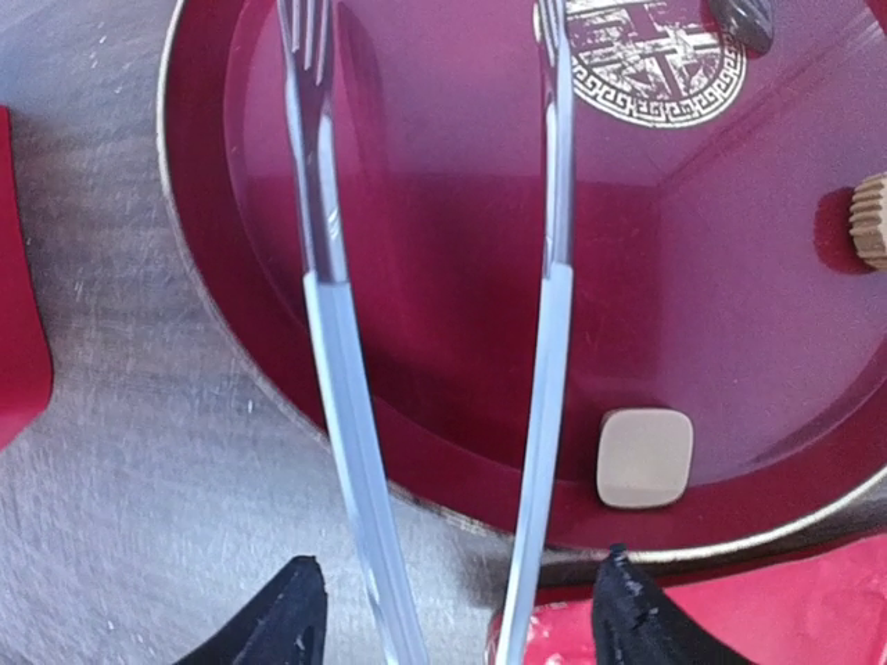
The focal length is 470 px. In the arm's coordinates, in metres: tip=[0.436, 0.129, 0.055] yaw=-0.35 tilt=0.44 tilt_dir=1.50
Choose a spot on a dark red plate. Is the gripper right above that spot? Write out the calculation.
Dark red plate: at (731, 311)
Spot straight below the gripper: (475, 514)
Error right in the image ≈ 0.076 m
Error up in the image ≈ 0.059 m
Image right, in the arm's axes = (cos(yaw), sin(yaw)) = (cos(-0.35), sin(-0.35)) = (0.939, -0.343)
Image up, in the arm's axes = (-sin(yaw), cos(yaw)) = (0.343, 0.939)
Move = error right * image right + error up * image up = 0.076 * (0.939, -0.343) + 0.059 * (0.343, 0.939) = (0.092, 0.029) m
New position = tip + move = (0.436, 0.129) + (0.092, 0.029) = (0.528, 0.158) m
Length of the move = sqrt(0.092^2 + 0.029^2) = 0.096 m
Lined up (within 0.02 m)? 0.096 >= 0.02, so no
